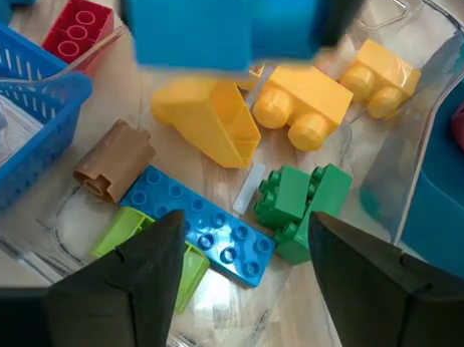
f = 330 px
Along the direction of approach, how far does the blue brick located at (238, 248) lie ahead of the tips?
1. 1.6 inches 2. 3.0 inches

2.

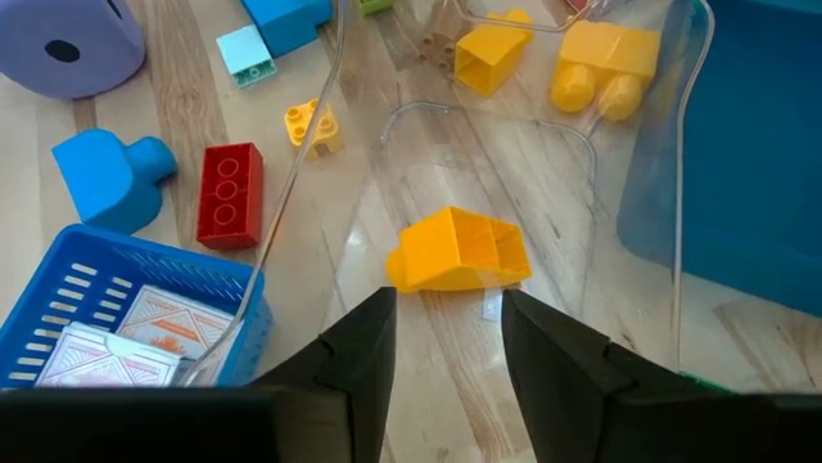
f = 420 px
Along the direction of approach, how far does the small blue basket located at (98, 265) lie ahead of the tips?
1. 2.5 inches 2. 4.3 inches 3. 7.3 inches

2.

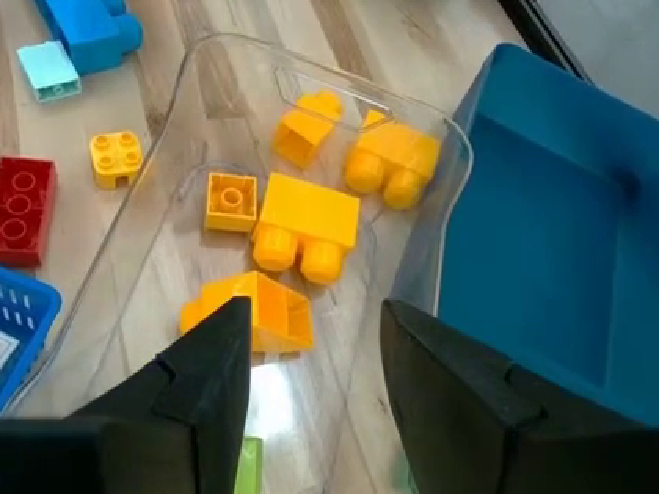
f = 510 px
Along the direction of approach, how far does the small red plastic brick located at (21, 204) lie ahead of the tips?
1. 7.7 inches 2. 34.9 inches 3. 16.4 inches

1.

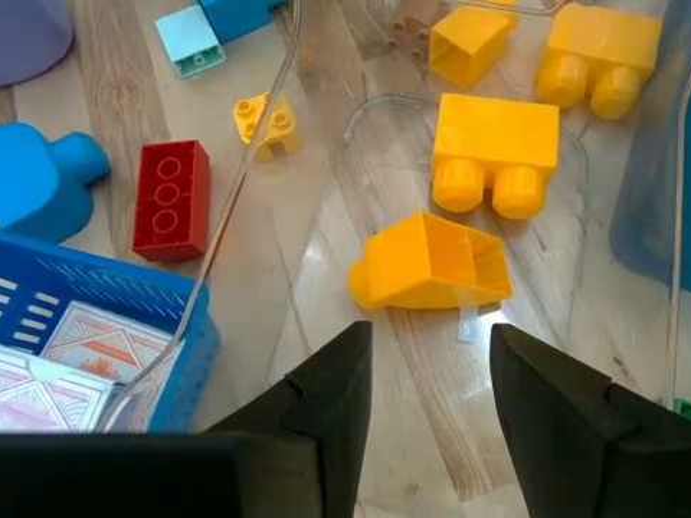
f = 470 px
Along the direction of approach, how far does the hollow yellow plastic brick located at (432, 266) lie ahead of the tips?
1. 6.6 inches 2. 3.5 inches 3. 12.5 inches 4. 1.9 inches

2.

